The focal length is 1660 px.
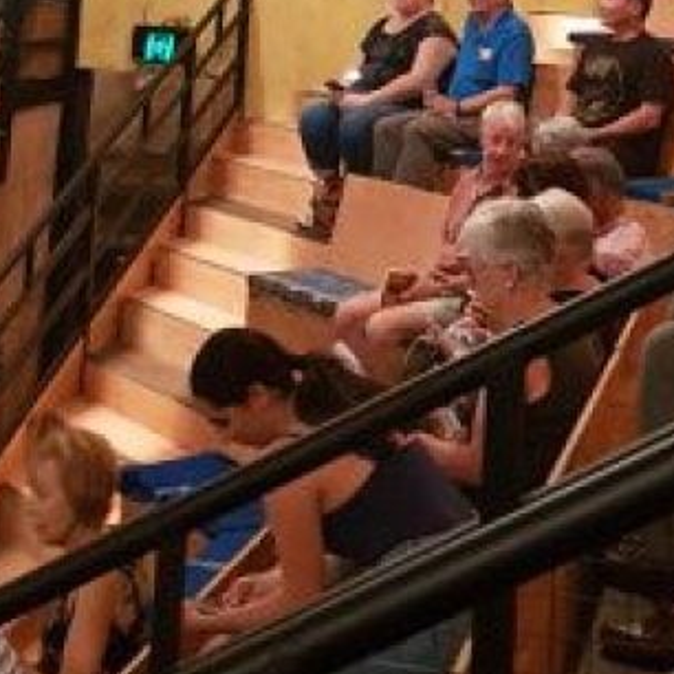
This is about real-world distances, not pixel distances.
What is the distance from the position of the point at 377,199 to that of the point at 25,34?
220cm

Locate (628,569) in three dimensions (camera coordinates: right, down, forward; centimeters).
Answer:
(42, 34, 242)

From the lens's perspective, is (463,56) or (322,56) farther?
(322,56)

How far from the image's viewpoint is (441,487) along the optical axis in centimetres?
272

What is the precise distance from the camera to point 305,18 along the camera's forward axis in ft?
26.1

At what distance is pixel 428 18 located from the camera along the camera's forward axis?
620cm

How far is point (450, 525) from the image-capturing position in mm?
2638

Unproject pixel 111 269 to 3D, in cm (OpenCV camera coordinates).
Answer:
(-92, -28, 682)

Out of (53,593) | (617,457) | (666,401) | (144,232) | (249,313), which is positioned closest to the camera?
(617,457)

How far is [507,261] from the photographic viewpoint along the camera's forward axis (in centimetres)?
297

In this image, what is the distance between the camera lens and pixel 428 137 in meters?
5.53

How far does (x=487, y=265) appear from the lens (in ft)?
9.76

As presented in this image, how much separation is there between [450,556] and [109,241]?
5.96 m

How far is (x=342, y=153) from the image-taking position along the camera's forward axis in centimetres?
600

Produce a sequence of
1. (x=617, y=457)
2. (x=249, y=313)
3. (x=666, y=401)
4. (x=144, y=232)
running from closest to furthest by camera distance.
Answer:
(x=617, y=457) → (x=666, y=401) → (x=249, y=313) → (x=144, y=232)

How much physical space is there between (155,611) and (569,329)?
2.42ft

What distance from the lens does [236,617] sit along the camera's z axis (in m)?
2.76

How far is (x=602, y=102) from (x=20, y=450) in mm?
2337

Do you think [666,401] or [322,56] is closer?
[666,401]

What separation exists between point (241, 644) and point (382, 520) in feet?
5.62

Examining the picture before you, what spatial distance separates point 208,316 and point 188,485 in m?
1.83

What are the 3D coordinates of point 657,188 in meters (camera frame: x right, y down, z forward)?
(0.97, -0.45, 4.95)
